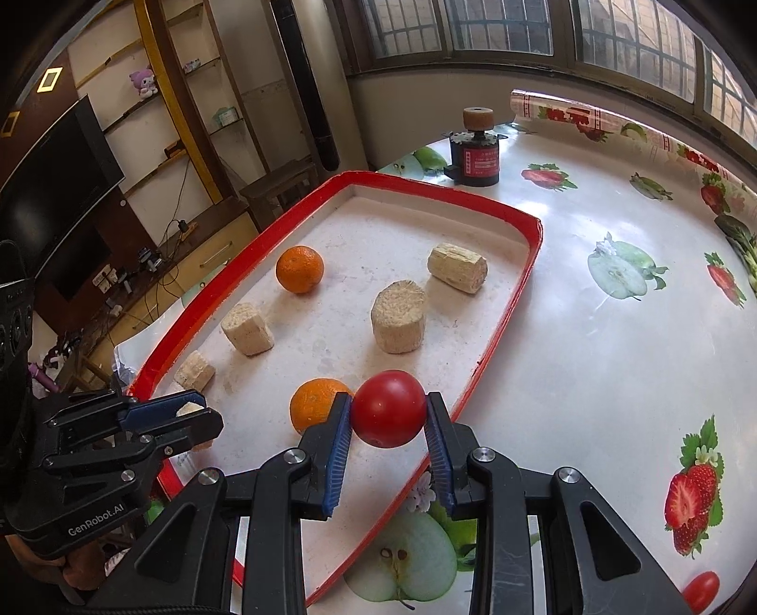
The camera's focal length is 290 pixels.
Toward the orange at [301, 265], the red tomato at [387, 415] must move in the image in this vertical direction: up.
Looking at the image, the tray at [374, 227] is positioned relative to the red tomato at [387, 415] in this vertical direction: up.
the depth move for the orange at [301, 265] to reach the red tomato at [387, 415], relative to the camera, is closer
